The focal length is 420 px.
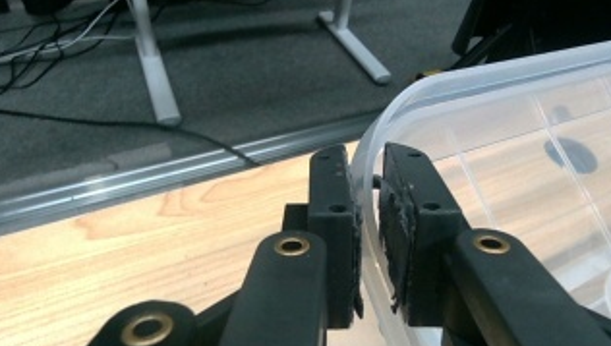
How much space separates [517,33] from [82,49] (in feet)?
4.837

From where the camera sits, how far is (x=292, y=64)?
161.8cm

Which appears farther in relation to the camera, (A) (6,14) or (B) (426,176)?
(A) (6,14)

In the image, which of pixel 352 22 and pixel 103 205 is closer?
pixel 103 205

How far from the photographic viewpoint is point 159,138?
127.8 cm

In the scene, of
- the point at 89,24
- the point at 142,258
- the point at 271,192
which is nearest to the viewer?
the point at 142,258

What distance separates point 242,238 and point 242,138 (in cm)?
105.7

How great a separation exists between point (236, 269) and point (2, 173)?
114.7 centimetres

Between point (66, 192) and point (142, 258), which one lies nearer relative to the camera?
point (142, 258)

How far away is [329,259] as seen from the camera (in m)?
0.085

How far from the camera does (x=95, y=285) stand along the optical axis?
25.2 centimetres

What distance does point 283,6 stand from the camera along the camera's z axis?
193.1 cm

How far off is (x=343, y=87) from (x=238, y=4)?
2.297 feet

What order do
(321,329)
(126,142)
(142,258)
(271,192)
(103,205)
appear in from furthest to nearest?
1. (126,142)
2. (103,205)
3. (271,192)
4. (142,258)
5. (321,329)

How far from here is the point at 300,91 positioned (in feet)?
4.959

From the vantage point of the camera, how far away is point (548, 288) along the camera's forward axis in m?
0.061

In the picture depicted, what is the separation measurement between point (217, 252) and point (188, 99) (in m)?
1.230

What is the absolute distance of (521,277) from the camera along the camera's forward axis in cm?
6.4

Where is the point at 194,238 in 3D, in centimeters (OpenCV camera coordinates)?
(-7.3, 4.3, 28.0)

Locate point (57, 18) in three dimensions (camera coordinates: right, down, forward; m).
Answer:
(-0.925, -0.577, 1.647)

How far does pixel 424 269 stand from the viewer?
0.273 ft

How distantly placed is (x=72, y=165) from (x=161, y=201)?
102.8cm

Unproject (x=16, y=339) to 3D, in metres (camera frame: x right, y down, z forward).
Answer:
(-0.152, 0.088, 0.228)
